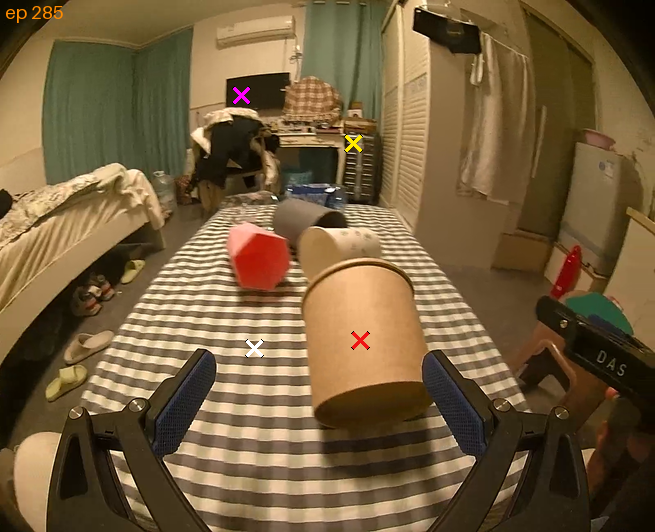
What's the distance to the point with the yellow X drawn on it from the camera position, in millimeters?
~2069mm

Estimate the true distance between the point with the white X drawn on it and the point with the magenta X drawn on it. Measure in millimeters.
~2958mm

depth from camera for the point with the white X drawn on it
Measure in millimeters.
~210mm

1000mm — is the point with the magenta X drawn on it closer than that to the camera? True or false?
false

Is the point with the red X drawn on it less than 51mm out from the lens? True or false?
false

